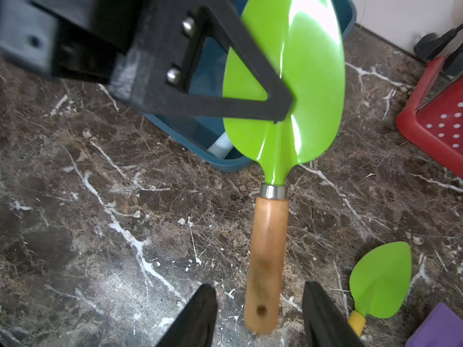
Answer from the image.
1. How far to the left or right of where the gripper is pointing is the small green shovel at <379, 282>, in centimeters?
The arm's lateral step to align the jaws with the small green shovel at <379, 282> is 16.2 cm to the right.
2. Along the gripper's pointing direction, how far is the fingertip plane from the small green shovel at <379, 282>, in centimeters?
Looking down the gripper's axis, the fingertips are behind the small green shovel at <379, 282> by 12.6 cm.
